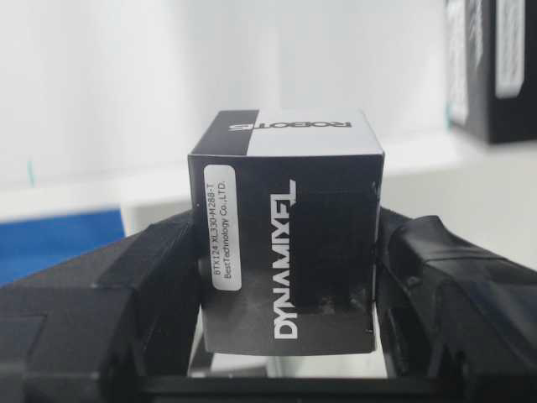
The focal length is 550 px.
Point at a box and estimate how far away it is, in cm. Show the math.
Pixel: (287, 236)
Opposite edges: (196, 232), (377, 234)
Span in the image = √((377 - 196)² + (234 - 232)²) = 181 px
Real span ≈ 4.4 cm
Depth = focal length · real span / span in the image = 550 · 4.4 / 181 = 13.4 cm
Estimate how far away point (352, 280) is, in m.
0.14
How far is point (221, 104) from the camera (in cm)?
25.1
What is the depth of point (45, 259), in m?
0.36
